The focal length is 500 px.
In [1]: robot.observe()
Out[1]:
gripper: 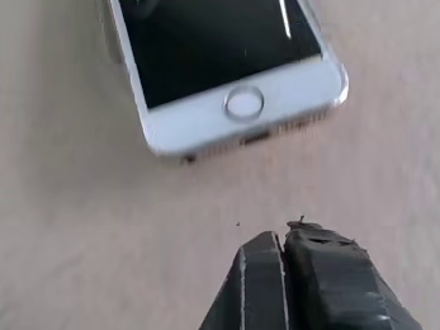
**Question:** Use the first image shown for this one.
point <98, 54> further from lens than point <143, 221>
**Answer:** Yes.

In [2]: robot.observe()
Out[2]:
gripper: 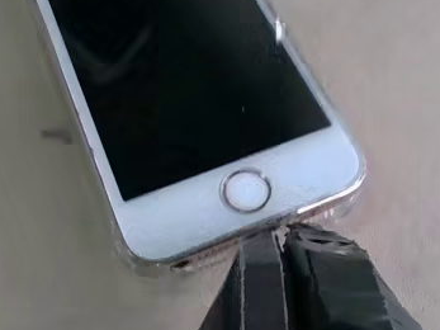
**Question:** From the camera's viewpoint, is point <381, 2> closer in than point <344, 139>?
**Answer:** No.

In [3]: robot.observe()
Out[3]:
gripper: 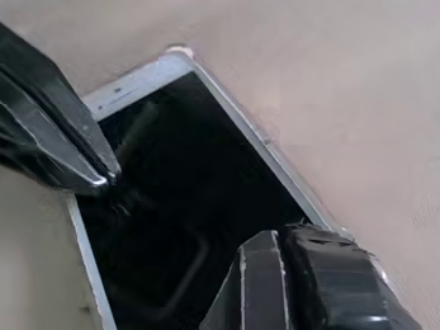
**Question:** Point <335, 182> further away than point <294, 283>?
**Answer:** Yes.

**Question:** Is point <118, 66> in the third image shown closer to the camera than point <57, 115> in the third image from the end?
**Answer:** No.

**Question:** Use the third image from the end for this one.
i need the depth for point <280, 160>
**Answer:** About 148 mm.

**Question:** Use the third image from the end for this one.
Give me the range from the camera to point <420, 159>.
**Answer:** About 146 mm.

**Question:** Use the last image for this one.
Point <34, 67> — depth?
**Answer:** About 148 mm.

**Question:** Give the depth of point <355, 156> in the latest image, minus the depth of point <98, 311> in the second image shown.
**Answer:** 35 mm.

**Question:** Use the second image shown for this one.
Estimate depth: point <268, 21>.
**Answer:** About 140 mm.

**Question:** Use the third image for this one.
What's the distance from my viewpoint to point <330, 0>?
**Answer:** About 197 mm.

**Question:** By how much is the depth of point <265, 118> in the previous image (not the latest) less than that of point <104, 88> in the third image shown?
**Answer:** 66 mm.

